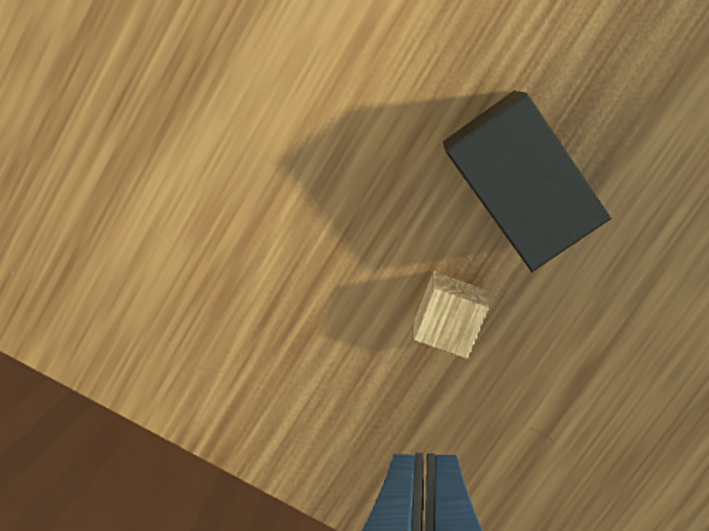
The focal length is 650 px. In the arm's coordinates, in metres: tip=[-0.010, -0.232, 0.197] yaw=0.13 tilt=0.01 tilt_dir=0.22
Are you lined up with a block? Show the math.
Block: pixel (526, 180)
Spot straight below the gripper: (426, 280)
Gap right in the picture ~ 0.041 m
Gap up in the picture ~ 0.057 m
Picture right, in the arm's axes = (cos(yaw), sin(yaw)) = (cos(0.13), sin(0.13)) = (0.992, 0.130)
Picture up, in the arm's axes = (-sin(yaw), cos(yaw)) = (-0.130, 0.992)
Move = gap right * picture right + gap up * picture up = 0.041 * (0.992, 0.130) + 0.057 * (-0.130, 0.992) = (0.033, 0.062) m
New position = tip + move = (-0.010, -0.232) + (0.033, 0.062) = (0.023, -0.170) m
Distance to move = sqrt(0.033**2 + 0.062**2) = 0.070 m
Lined up (within 0.02 m)? 0.070 >= 0.02, so no
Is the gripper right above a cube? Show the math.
Cube: pixel (451, 315)
Spot straight below the gripper: (426, 280)
Gap right in the picture ~ 0.011 m
Gap up in the picture ~ -0.008 m
Picture right, in the arm's axes = (cos(yaw), sin(yaw)) = (cos(0.13), sin(0.13)) = (0.992, 0.130)
Picture up, in the arm's axes = (-sin(yaw), cos(yaw)) = (-0.130, 0.992)
Move = gap right * picture right + gap up * picture up = 0.011 * (0.992, 0.130) + (-0.008) * (-0.130, 0.992) = (0.012, -0.007) m
New position = tip + move = (-0.010, -0.232) + (0.012, -0.007) = (0.002, -0.239) m
Distance to move = sqrt(0.012**2 + (-0.007)**2) = 0.014 m
Lined up (within 0.02 m)? 0.014 < 0.02, so yes
